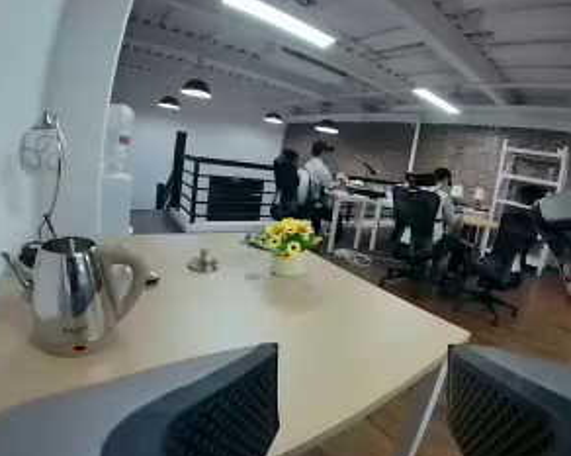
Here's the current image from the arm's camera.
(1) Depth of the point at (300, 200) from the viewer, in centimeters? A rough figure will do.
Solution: 349cm
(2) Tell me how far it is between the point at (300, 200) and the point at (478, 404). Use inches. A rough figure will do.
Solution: 136in
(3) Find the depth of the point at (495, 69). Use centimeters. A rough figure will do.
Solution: 307cm
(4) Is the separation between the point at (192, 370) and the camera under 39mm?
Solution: no
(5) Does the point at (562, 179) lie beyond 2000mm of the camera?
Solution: yes
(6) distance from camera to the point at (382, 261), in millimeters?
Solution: 3642mm
